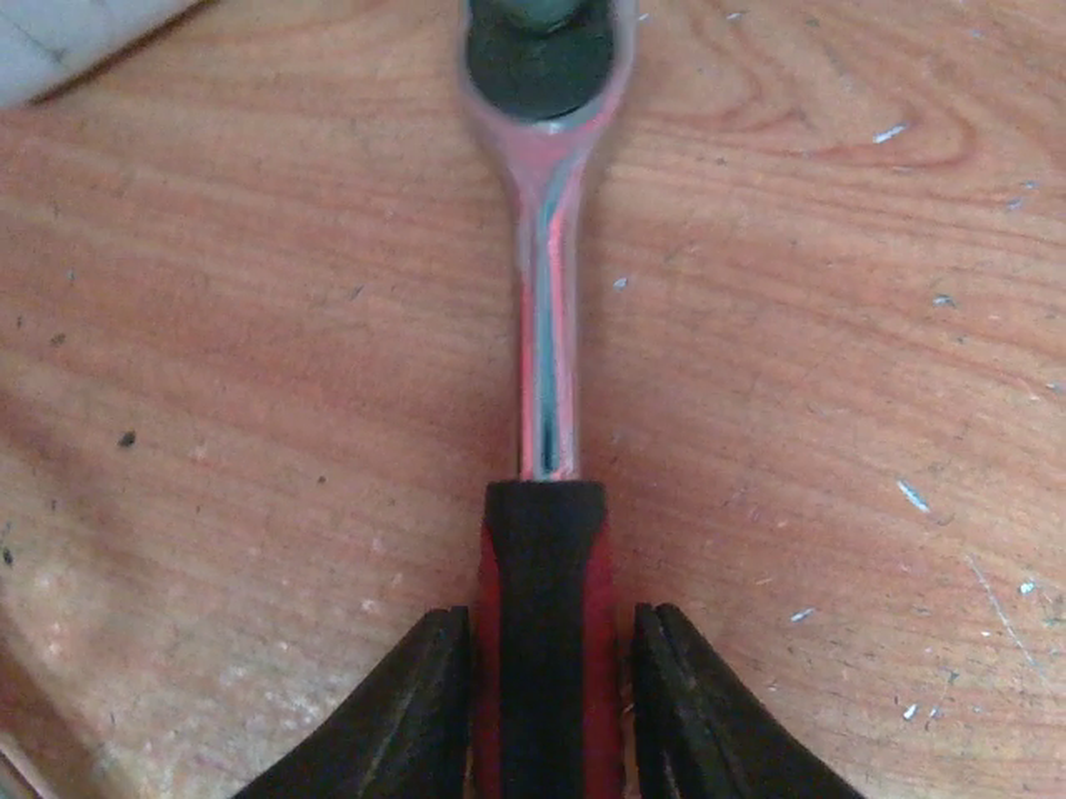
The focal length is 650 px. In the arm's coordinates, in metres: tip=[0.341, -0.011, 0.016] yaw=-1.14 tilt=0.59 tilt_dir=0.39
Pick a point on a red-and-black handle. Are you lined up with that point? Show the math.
Red-and-black handle: at (545, 703)
Going straight down, the gripper lands at: (549, 635)
Gap right in the image ≈ 0.000 m
Gap up in the image ≈ -0.005 m
Image right, in the arm's axes = (cos(yaw), sin(yaw)) = (cos(-1.14), sin(-1.14)) = (0.418, -0.909)
Image up, in the arm's axes = (-sin(yaw), cos(yaw)) = (0.909, 0.418)
Move = gap right × image right + gap up × image up = 0.000 × (0.418, -0.909) + (-0.005) × (0.909, 0.418) = (-0.005, -0.002) m
New position = tip + move = (0.341, -0.011) + (-0.005, -0.002) = (0.336, -0.013) m
Distance to move = √((-0.005)² + (-0.002)²) = 0.005 m
Lined up (within 0.02 m)? 0.005 < 0.02, so yes
